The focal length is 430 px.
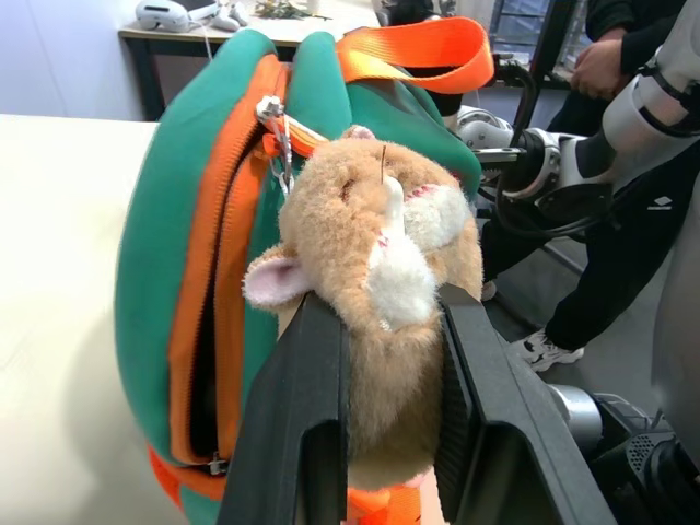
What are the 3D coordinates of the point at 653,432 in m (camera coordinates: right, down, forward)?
(0.272, 0.151, 0.383)

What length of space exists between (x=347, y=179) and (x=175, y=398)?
0.310 feet

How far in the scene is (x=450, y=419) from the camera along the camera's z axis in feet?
0.233

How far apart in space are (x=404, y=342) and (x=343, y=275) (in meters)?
0.016

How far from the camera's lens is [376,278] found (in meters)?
0.076

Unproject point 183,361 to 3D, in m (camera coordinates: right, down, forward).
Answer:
(-0.052, 0.030, 0.133)

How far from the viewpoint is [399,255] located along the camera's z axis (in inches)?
3.09

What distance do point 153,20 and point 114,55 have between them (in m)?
0.171

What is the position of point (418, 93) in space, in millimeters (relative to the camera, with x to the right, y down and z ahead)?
(30, -76, 190)

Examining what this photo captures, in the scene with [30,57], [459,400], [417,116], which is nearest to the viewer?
[459,400]

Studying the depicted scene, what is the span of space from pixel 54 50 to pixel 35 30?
0.043 meters

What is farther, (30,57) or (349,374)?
(30,57)

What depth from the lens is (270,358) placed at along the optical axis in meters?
0.069

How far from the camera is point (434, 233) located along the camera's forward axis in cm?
9.4

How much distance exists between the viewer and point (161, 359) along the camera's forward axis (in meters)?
0.134

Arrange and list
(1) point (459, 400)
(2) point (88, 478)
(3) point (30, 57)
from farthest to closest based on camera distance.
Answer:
(3) point (30, 57), (2) point (88, 478), (1) point (459, 400)

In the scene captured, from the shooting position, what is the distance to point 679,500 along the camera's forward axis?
13.02 inches

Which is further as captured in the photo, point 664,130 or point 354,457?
point 664,130

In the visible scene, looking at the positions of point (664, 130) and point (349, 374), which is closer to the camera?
point (349, 374)

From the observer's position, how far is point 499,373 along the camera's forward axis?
0.067 metres

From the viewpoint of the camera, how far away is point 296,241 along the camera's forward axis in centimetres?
8.5

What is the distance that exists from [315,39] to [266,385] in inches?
6.14

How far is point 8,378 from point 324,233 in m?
0.357
